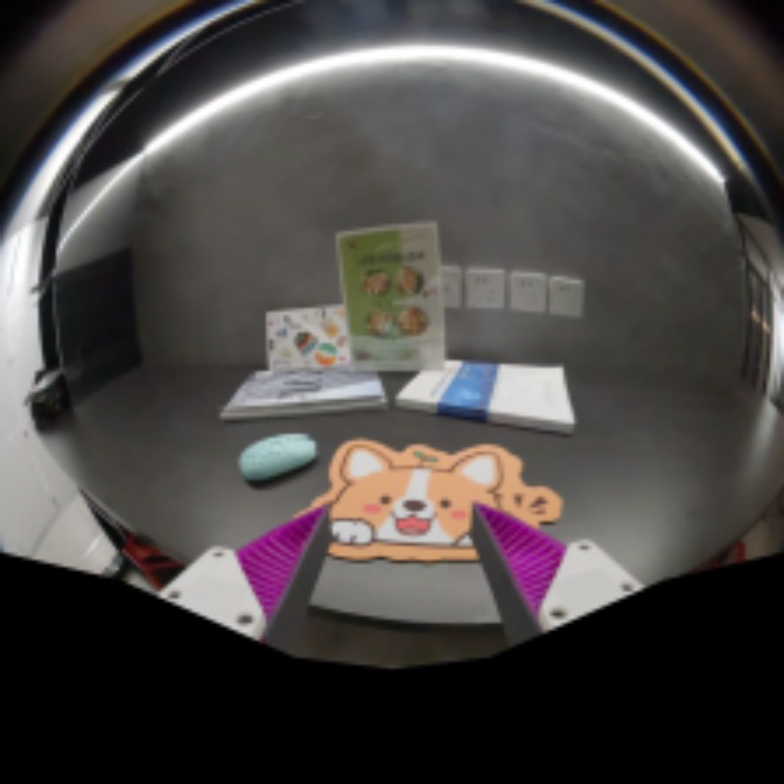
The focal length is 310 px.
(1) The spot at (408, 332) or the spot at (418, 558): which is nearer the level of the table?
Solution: spot at (418, 558)
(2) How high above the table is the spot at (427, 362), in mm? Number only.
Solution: 31
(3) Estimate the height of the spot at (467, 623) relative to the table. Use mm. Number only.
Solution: 0
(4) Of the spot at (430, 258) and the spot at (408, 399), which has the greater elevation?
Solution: spot at (430, 258)
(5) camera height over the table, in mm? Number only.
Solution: 230
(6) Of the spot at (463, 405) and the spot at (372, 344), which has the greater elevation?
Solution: spot at (372, 344)
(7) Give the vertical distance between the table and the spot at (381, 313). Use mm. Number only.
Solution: 137
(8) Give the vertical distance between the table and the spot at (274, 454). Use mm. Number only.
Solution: 29
